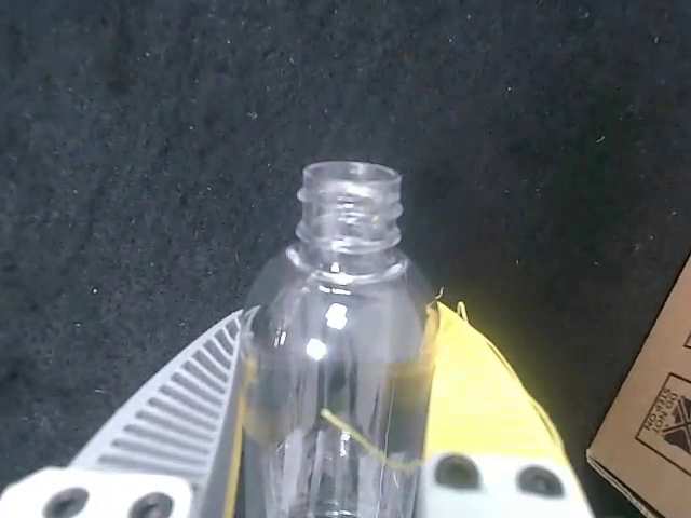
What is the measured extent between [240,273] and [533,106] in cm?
10.5

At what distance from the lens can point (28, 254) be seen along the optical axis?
0.148 metres

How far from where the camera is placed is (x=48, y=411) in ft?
0.495

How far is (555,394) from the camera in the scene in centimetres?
15.9

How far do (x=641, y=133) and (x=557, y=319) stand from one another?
0.213 ft

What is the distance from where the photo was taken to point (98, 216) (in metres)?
0.149

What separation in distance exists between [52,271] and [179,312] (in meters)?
0.040

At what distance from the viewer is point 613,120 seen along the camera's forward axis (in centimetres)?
15.6

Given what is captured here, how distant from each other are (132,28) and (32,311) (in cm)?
9.0

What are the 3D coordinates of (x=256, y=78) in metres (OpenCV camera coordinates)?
(-0.023, -0.053, 0.149)

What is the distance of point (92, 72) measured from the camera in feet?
0.480

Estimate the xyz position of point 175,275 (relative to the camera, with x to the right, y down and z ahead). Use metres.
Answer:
(-0.048, 0.007, 0.151)

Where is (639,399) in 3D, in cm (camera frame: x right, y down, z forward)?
(9.3, 4.4, 14.9)

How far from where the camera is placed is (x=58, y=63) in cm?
14.6

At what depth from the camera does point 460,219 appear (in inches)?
6.08

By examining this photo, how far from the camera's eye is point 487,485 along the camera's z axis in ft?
0.256

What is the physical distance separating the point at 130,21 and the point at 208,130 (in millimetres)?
39
